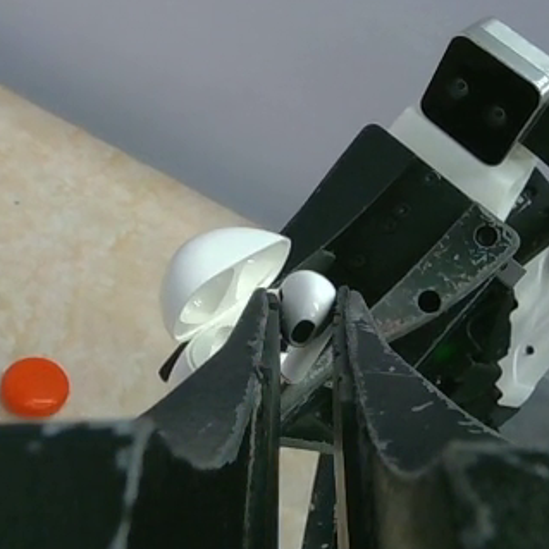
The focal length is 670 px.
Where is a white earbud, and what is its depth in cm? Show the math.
Location: (307, 293)
Endpoints: (308, 271), (308, 341)
Size in pixels = 341 - 271 = 70 px
Physical size ≈ 1.4 cm
Distance from the camera = focal length · physical size / size in pixels = 670 · 1.4 / 70 = 13.4 cm
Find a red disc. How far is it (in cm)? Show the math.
Location: (35, 384)
Endpoints: (0, 387), (67, 387)
Size in pixels = 67 - 0 = 67 px
Physical size ≈ 4.7 cm
Distance from the camera = focal length · physical size / size in pixels = 670 · 4.7 / 67 = 47.0 cm
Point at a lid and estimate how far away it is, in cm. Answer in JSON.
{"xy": [222, 264], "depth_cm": 16.6}
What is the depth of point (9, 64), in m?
0.828
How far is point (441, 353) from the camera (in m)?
0.362
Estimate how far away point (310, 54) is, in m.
0.756
